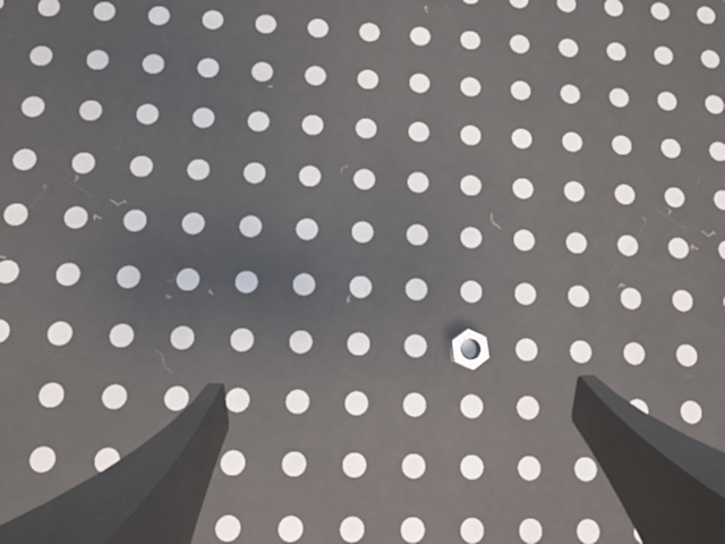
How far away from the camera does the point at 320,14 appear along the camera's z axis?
0.199 m

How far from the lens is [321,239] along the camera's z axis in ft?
0.601

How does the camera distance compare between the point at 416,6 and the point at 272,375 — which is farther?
the point at 416,6

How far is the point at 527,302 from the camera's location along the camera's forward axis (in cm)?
18.5

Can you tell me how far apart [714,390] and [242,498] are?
188mm

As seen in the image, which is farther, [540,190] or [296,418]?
[540,190]

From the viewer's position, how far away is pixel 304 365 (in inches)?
6.90

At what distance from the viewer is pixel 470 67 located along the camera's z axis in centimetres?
20.0

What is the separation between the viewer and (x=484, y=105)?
198mm

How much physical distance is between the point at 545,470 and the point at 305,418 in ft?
0.306

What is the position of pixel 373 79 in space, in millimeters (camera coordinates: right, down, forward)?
(5, -81, 196)

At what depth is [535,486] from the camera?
17.4cm

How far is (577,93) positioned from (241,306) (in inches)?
6.65

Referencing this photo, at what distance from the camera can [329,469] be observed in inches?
6.69

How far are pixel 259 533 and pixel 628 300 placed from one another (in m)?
0.168

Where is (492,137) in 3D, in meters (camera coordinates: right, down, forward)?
(0.055, -0.057, 0.196)
